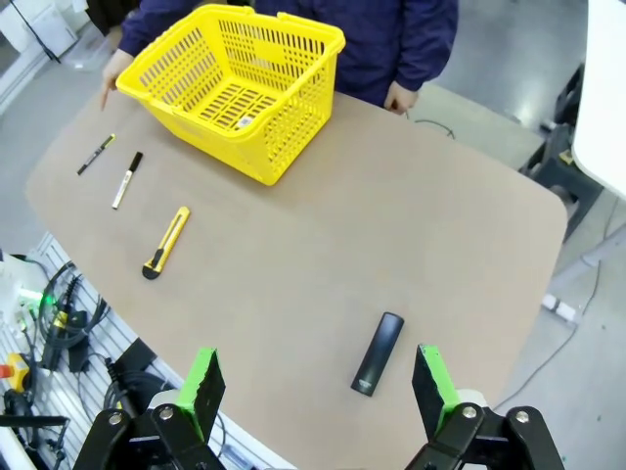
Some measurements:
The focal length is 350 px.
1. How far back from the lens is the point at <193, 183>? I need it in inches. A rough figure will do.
roughly 25 inches
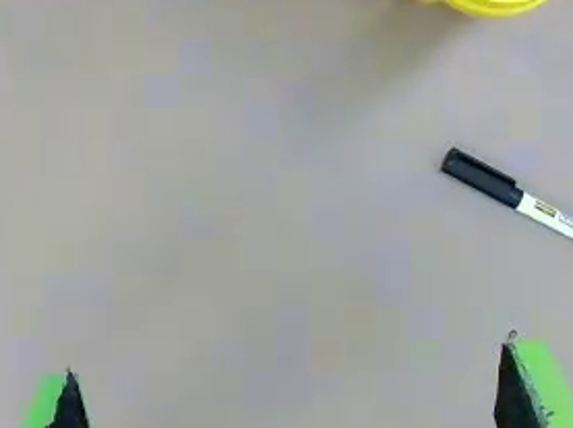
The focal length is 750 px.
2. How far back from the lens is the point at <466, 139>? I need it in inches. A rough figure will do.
roughly 17 inches
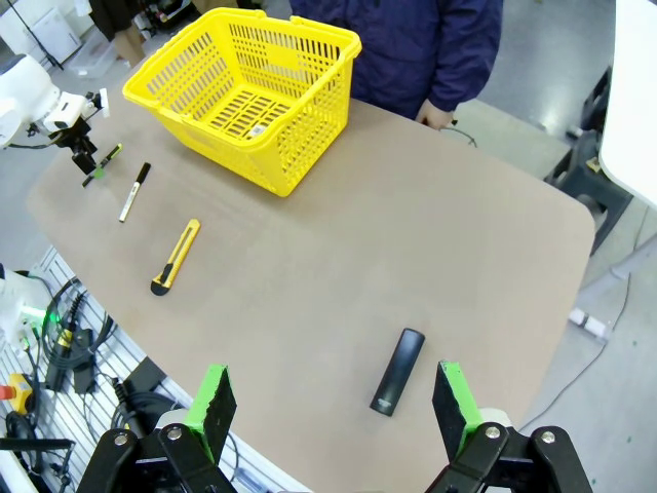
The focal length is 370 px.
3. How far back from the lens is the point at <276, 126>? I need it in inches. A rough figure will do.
roughly 17 inches
